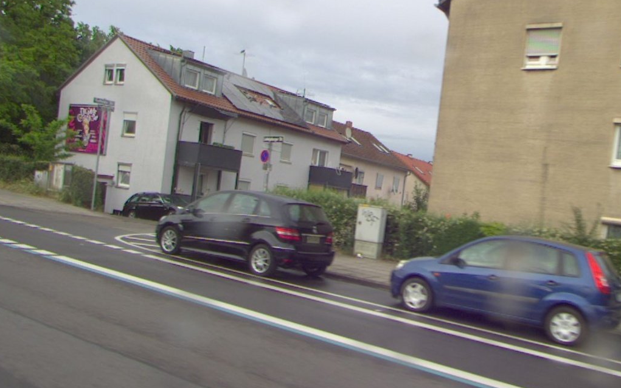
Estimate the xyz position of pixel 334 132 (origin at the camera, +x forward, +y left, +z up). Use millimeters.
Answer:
(44883, -1930, 4341)

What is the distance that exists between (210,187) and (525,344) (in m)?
28.7

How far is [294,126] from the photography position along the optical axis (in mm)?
40166

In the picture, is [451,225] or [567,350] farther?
[451,225]

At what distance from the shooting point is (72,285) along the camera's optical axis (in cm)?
897

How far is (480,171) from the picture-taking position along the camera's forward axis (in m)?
18.5

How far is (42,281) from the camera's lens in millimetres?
8983

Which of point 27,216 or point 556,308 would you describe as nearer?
point 556,308

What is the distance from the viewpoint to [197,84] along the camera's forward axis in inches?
1390

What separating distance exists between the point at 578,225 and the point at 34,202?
19.6 meters

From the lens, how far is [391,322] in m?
8.62

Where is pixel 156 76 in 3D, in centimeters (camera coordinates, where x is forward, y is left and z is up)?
(3343, 792, 593)

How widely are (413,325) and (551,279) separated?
84.4 inches

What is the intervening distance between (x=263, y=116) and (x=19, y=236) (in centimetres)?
2477

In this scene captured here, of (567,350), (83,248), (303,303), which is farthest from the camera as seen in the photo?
(83,248)

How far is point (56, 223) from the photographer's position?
1824 centimetres

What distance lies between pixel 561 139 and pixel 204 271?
10.9 metres

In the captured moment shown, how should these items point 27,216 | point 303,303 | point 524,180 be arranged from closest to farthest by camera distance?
point 303,303 → point 524,180 → point 27,216

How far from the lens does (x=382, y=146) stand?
5884 cm

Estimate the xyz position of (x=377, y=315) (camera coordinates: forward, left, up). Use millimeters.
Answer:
(9234, -1047, -1817)

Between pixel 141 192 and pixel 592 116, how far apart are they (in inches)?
959

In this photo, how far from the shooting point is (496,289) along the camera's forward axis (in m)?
8.82

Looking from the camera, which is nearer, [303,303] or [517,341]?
[517,341]
